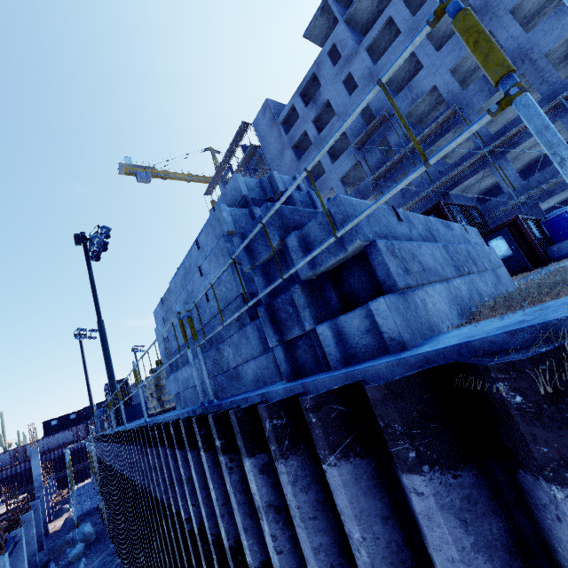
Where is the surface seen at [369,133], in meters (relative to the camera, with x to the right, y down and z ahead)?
(7.83, -13.75, 25.95)

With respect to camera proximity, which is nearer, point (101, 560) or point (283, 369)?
point (283, 369)

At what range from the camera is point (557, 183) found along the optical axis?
17422mm

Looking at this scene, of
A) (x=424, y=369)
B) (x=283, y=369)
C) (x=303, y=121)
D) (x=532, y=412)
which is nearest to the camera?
(x=532, y=412)

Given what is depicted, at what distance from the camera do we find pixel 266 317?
8.28 feet

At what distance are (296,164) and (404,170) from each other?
1415cm

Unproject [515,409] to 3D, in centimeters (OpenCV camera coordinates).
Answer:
(68, 37, 83)

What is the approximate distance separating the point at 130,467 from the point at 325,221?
8825 mm

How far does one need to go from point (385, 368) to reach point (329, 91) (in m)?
35.2

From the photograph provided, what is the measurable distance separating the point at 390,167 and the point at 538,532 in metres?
27.7

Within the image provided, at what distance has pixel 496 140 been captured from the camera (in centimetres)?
1964

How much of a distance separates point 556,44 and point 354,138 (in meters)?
14.5

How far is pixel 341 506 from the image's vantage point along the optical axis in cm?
145

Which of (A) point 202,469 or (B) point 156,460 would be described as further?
(B) point 156,460

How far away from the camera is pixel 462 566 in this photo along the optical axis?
101 centimetres

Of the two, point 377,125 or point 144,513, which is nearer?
point 144,513

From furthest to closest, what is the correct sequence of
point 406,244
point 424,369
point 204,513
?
point 204,513
point 406,244
point 424,369

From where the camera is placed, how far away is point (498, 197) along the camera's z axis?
65.5 feet

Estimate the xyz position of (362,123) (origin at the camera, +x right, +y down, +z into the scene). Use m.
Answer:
(7.55, -15.40, 27.30)

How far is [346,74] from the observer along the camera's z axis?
2797 centimetres

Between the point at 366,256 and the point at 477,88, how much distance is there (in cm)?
2619

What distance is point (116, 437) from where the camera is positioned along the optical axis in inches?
349

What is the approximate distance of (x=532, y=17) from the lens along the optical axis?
65.9 feet
